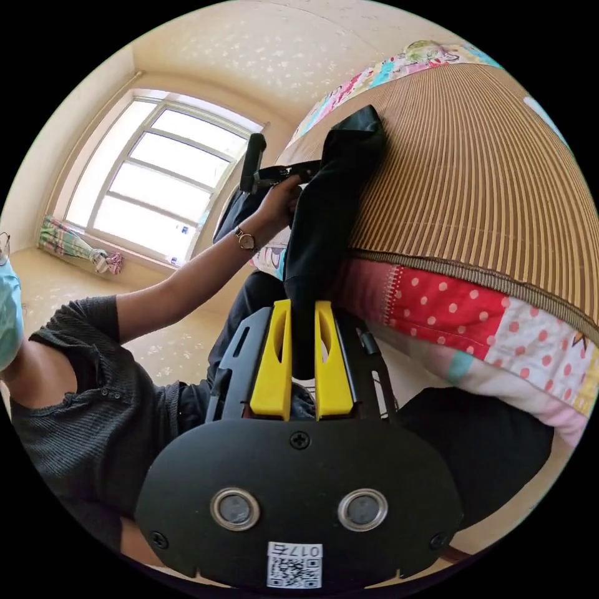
(1) what's the real distance the surface at (415, 291) to the surface at (374, 249)
Solution: 7.2cm
(2) distance camera the surface at (340, 332)
Solution: 9.1cm
(3) What's the z-distance of the surface at (160, 249) from the camera?
Solution: 147.2cm
(4) the depth at the surface at (263, 394)?
Solution: 6.3cm
(5) The surface at (415, 291) vs the surface at (253, 384): is the first one farther from the camera? Answer yes or no.
Solution: yes
(6) Could you check if the surface at (374, 249) is closer to the camera than 29cm? Answer yes or no.
Solution: yes
